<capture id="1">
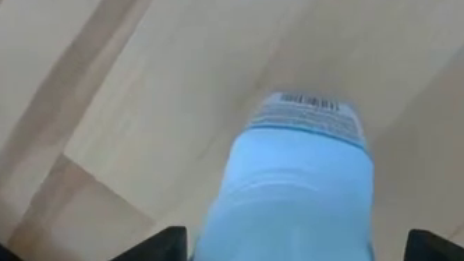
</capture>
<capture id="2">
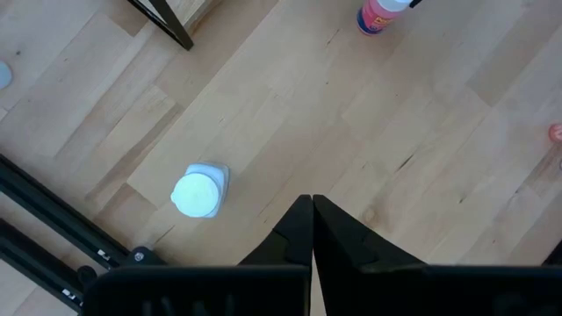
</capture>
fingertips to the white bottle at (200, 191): 0.161 m
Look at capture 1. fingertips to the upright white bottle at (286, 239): 0.020 m
